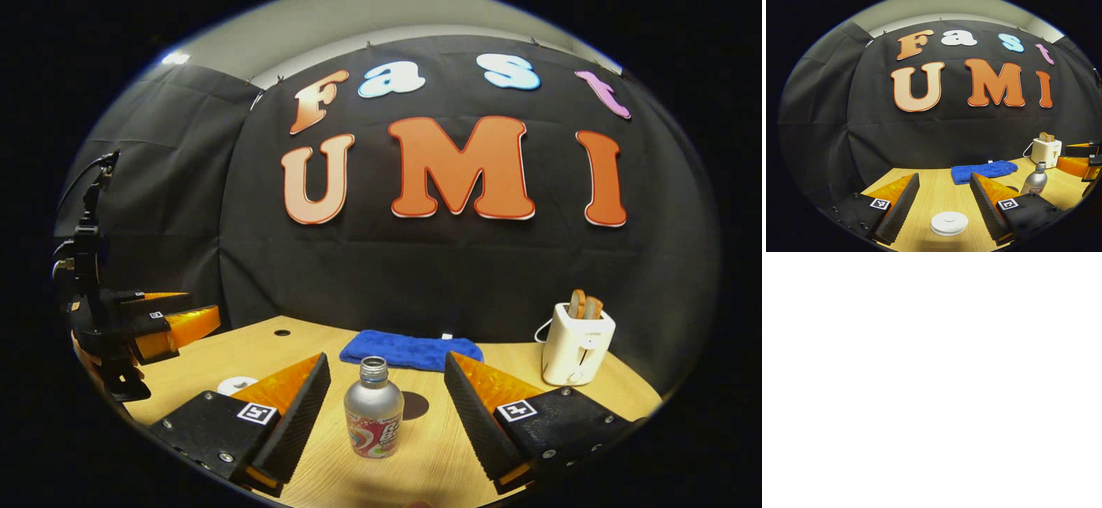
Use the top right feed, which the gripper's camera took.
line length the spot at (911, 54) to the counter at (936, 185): 0.86 metres
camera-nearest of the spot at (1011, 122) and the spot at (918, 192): The spot at (918, 192)
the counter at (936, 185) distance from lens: 0.46 metres
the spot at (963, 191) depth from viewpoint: 0.38 metres
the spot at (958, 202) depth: 0.31 metres
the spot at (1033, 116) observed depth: 0.50 metres
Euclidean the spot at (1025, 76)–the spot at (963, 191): 0.83 metres
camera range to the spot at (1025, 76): 0.48 metres
